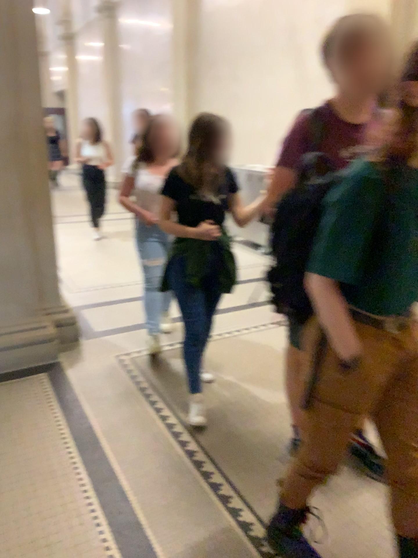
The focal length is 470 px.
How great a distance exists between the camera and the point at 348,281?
3.81 ft

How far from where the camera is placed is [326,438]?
1.35 meters

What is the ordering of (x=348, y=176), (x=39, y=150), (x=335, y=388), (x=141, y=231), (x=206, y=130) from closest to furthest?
(x=348, y=176), (x=335, y=388), (x=206, y=130), (x=39, y=150), (x=141, y=231)

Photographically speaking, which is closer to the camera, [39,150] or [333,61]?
[333,61]

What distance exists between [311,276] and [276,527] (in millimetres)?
1012

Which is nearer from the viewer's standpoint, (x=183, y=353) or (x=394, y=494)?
(x=394, y=494)

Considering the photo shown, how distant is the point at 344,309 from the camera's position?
47.1 inches

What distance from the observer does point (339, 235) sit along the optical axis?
3.63ft

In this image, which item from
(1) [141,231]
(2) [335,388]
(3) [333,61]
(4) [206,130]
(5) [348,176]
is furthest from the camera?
(1) [141,231]

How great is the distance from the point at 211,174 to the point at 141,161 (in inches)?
35.6

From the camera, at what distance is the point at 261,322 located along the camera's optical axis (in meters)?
3.71

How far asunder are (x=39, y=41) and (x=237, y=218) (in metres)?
1.69

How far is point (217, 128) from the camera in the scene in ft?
7.24

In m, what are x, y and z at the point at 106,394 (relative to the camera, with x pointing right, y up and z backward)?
(-0.59, -0.67, -2.67)

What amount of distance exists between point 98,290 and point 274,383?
2120mm

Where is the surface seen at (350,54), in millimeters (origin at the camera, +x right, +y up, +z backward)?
(467, 739, -1559)

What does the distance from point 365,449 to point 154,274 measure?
1697 mm

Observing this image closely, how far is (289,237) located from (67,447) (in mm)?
1560

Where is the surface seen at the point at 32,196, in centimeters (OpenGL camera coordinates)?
(-110, 50, -291)

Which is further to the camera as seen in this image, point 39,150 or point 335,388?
point 39,150

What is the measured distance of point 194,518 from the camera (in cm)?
182

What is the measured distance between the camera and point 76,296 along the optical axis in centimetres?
413

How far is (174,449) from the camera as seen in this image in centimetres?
222
